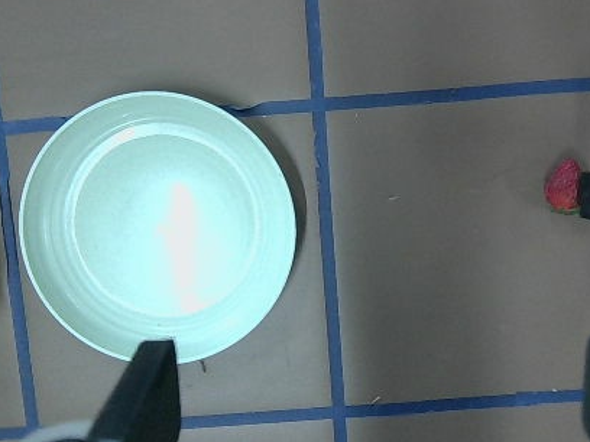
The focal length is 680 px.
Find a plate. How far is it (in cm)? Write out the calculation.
Pixel: (156, 220)
Edge pixels: (19, 219), (293, 232)
Span in the image = √((293 − 19)² + (232 − 219)²) = 274 px
Real span ≈ 19.6 cm
Distance = focal length × real span ÷ span in the image = 680 × 19.6 ÷ 274 = 48.6 cm
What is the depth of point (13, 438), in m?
0.526
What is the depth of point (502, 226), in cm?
50.4
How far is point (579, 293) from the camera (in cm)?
51.0
